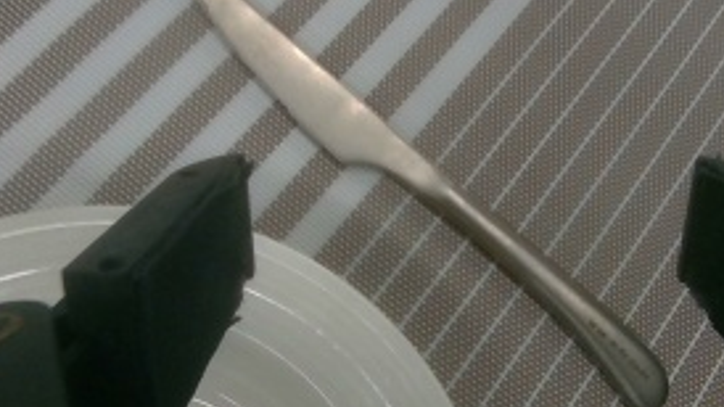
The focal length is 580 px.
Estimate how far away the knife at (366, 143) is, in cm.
21.3
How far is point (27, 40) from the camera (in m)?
0.203
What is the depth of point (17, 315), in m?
0.062
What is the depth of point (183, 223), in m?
0.074
